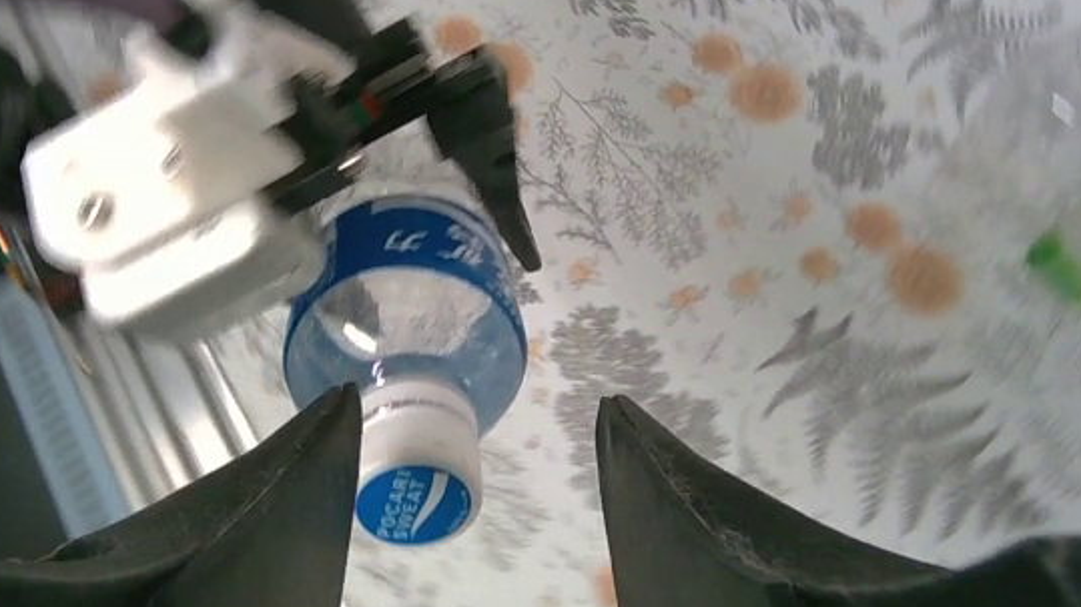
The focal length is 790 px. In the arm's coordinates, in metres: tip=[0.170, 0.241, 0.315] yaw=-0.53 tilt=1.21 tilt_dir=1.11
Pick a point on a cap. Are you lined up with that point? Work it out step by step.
Cap: at (420, 461)
Going straight down, the gripper lands at: (580, 520)
Error right in the picture ≈ -0.014 m
Error up in the picture ≈ -0.007 m, after correcting for the viewing angle (in raw pixels, the point is above the landing spot)
Picture right, in the arm's axes = (cos(yaw), sin(yaw)) = (cos(-0.53), sin(-0.53)) = (0.863, -0.506)
Picture up, in the arm's axes = (-sin(yaw), cos(yaw)) = (0.506, 0.863)
Move = error right × picture right + error up × picture up = -0.014 × (0.863, -0.506) + (-0.007) × (0.506, 0.863) = (-0.016, 0.001) m
Target = tip + move = (0.170, 0.241) + (-0.016, 0.001) = (0.154, 0.242) m
Distance to move = √((-0.016)² + 0.001²) = 0.016 m
Lined up (within 0.02 m)? 0.016 < 0.02, so yes
